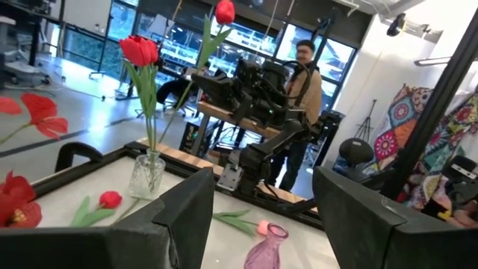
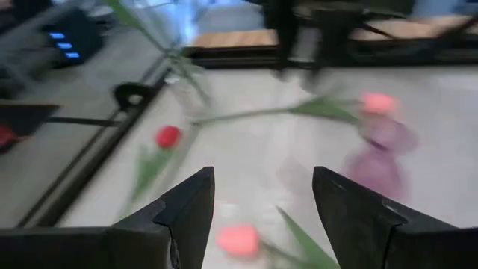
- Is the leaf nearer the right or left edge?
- right
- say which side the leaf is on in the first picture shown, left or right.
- left
